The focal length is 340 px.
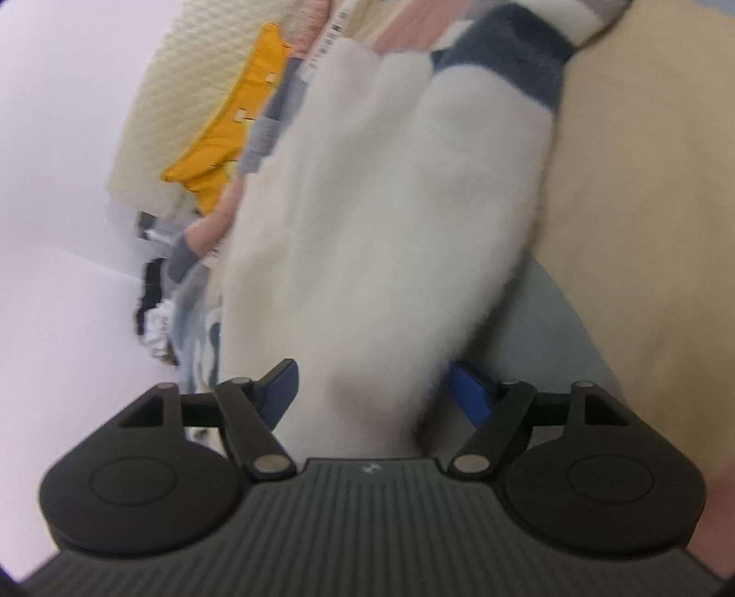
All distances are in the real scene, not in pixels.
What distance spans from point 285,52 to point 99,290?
4.555ft

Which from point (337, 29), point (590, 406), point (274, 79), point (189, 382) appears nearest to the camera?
point (590, 406)

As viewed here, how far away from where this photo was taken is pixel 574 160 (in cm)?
14.2

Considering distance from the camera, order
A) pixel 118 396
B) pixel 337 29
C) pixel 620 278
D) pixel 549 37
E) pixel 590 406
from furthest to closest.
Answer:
pixel 118 396, pixel 337 29, pixel 549 37, pixel 620 278, pixel 590 406

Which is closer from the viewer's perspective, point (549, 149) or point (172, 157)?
point (549, 149)

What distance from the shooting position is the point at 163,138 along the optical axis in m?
1.006

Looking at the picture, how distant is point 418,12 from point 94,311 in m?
1.670

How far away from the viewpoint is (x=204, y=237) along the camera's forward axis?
0.790m

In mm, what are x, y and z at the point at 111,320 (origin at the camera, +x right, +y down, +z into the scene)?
(-1219, 172, 1231)

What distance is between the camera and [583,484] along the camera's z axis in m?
0.044

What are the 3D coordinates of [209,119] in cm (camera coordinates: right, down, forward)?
(-55.1, -55.1, 95.0)

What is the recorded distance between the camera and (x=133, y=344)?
48.77 inches

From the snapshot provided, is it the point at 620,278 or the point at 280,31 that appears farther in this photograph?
the point at 280,31

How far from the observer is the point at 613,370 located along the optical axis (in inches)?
4.13

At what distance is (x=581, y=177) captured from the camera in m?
0.138

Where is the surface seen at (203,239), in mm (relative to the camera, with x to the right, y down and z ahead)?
(-436, -113, 791)

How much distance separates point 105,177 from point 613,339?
67.07 inches

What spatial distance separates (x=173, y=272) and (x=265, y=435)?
0.963m

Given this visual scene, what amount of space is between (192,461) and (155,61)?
4.399ft

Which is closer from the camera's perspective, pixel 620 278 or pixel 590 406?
pixel 590 406

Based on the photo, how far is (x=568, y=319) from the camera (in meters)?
0.127

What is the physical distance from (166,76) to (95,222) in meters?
0.840

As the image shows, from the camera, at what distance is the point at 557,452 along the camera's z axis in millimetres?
54
